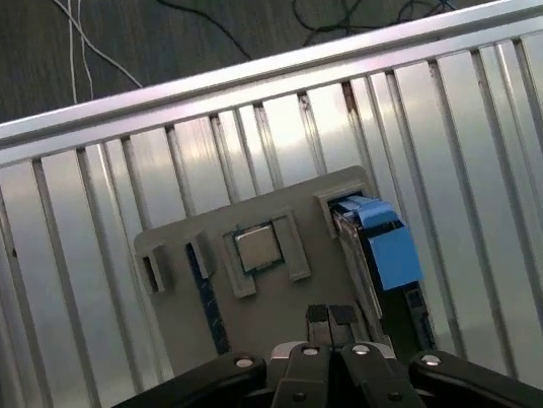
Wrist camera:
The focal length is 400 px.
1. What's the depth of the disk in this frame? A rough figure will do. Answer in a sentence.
Looking through the camera, the disk is about 8 inches away.
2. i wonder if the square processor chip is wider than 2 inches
No
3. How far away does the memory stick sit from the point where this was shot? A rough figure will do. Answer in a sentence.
The distance between the lens and the memory stick is 13 inches.
